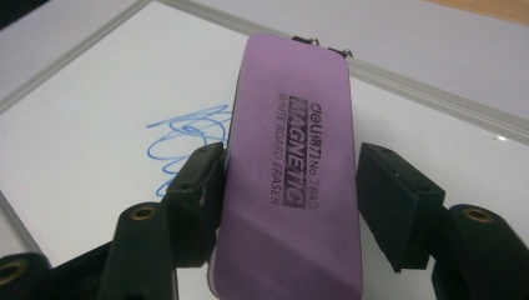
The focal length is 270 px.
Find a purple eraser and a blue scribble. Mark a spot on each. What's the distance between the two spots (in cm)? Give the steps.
Purple eraser: at (287, 256), depth ≈ 7.9 cm
Blue scribble: at (197, 128), depth ≈ 20.9 cm
Gap across the image ≈ 7.5 cm
Depth gap = 20.9 - 7.9 = 13.0 cm
Distance = √(gap across the image² + depth gap²) = √(7.5² + 13.0²) = 15.0 cm
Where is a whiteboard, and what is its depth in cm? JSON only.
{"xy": [101, 134], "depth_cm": 22.4}
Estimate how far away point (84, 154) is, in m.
0.217
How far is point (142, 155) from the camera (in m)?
0.205
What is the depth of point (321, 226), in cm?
8.4
